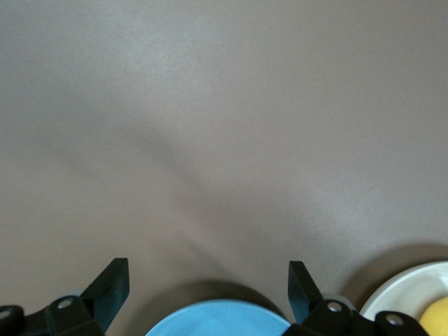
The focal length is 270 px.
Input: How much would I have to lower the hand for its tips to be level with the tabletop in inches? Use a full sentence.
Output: The tool tip's height over the tabletop is 5 in.
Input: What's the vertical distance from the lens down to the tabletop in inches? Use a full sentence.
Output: The camera is 11 in above the tabletop.
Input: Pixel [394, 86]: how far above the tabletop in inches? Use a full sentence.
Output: Relative to the tabletop, the height of pixel [394, 86] is 0 in.
